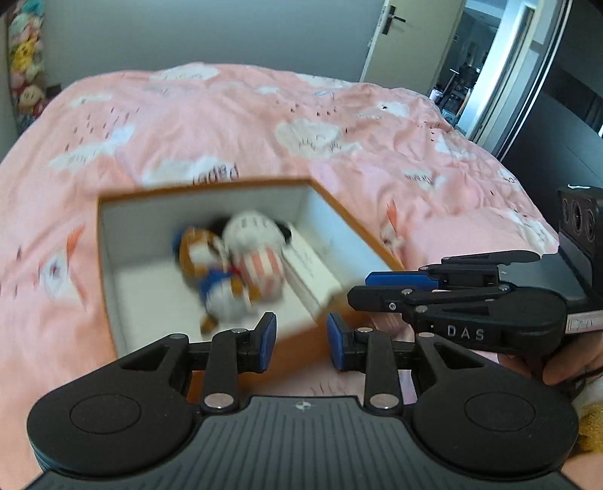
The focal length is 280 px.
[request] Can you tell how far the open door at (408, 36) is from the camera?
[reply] 1.580 m.
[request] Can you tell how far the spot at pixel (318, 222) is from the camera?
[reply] 0.410 m.
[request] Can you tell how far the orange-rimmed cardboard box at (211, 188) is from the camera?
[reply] 0.314 m.
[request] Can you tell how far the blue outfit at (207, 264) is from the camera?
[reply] 0.297 m.
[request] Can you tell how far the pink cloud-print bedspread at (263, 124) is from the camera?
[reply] 0.511 m.
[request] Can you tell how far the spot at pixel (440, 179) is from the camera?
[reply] 0.585 m.
